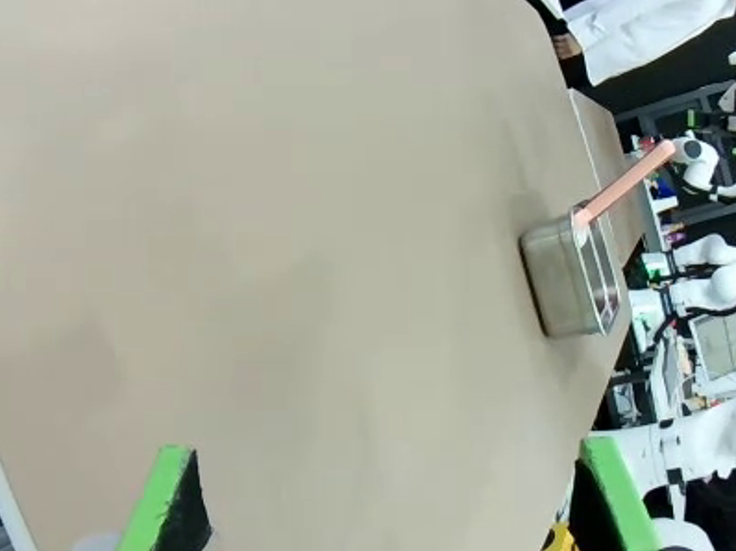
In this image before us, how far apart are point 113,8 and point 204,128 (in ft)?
0.206

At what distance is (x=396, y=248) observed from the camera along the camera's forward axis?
1.283 feet

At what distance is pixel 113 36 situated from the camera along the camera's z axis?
0.232 m

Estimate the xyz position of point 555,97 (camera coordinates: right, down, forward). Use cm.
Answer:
(30.5, -29.1, 104.1)

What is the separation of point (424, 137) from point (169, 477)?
0.385 meters

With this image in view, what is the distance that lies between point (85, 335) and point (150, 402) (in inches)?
1.25

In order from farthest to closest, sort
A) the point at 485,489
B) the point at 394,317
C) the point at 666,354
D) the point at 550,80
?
the point at 666,354
the point at 550,80
the point at 485,489
the point at 394,317

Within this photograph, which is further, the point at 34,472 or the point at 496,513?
the point at 496,513

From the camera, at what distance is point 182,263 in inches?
9.36

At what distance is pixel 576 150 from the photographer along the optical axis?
1.073 meters

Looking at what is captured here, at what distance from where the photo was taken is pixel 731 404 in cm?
103.6

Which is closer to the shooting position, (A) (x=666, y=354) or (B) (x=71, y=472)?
(B) (x=71, y=472)

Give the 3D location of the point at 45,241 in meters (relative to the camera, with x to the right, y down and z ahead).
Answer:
(-0.098, -0.010, 0.188)

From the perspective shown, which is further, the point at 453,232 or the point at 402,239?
the point at 453,232

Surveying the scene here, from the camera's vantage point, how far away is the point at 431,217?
0.452m

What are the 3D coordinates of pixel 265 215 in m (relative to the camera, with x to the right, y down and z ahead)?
(-0.045, -0.026, 0.290)

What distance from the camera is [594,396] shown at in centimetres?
74.7

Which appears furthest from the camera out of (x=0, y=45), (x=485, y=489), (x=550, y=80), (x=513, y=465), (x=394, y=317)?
(x=550, y=80)

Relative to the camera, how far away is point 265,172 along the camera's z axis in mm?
298

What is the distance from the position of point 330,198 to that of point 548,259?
31.5cm

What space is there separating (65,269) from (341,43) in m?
0.259

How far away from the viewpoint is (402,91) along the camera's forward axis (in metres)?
0.462

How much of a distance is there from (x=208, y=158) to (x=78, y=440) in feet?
0.423
